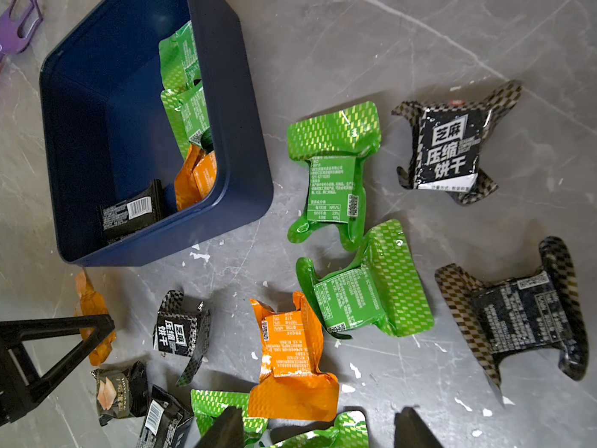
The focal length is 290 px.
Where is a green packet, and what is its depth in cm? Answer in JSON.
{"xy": [371, 293], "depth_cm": 18.4}
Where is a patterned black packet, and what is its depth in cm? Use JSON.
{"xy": [514, 316], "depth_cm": 15.3}
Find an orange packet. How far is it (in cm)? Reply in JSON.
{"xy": [294, 392], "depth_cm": 20.2}
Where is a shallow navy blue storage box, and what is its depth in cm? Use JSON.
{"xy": [112, 148], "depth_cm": 31.0}
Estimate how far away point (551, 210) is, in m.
0.16
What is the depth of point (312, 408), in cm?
19.2
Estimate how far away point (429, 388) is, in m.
0.18
